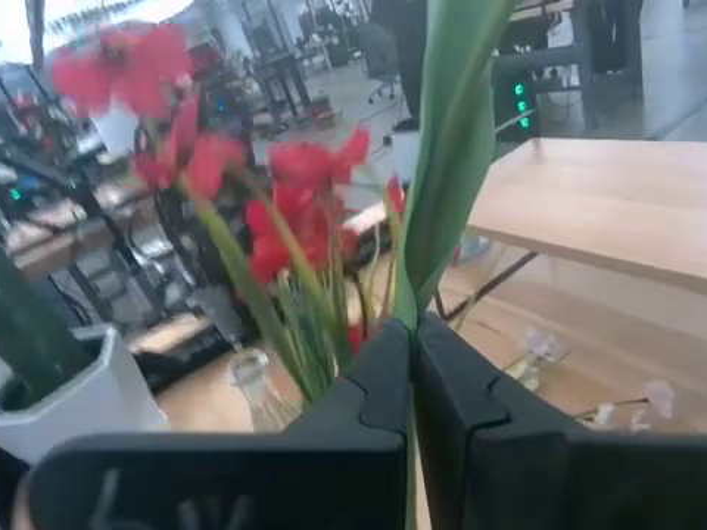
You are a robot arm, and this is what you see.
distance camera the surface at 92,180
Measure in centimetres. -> 205.0
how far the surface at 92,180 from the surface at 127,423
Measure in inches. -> 74.0
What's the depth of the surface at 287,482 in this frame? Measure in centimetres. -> 3.4
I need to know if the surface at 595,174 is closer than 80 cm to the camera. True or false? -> true
